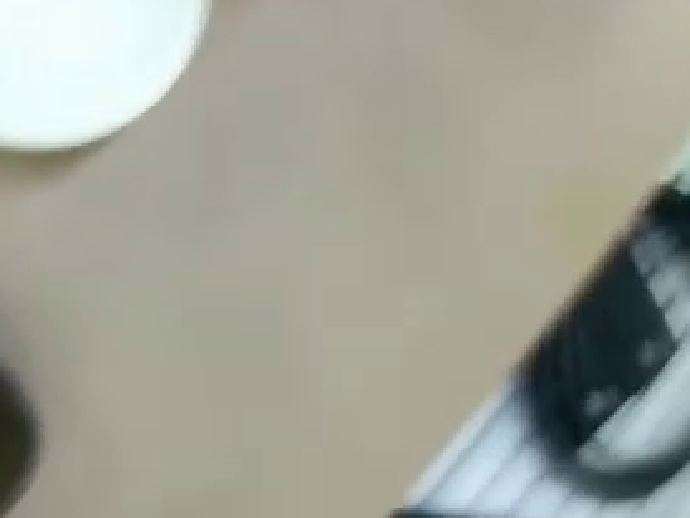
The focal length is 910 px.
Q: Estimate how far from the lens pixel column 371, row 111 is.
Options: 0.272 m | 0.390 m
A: 0.390 m
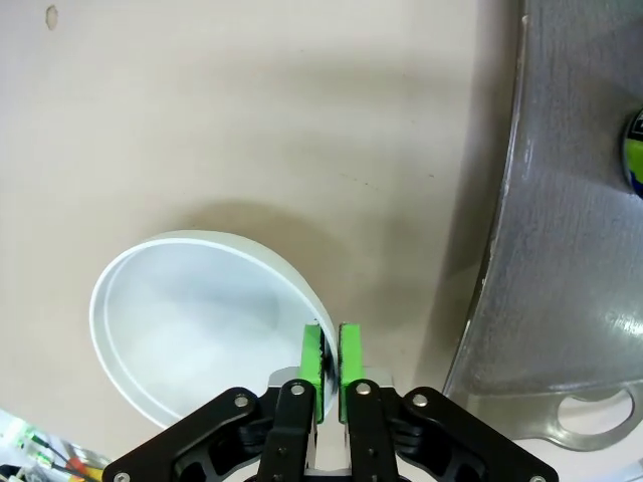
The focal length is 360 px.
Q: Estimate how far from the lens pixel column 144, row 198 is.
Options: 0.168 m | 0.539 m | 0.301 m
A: 0.168 m
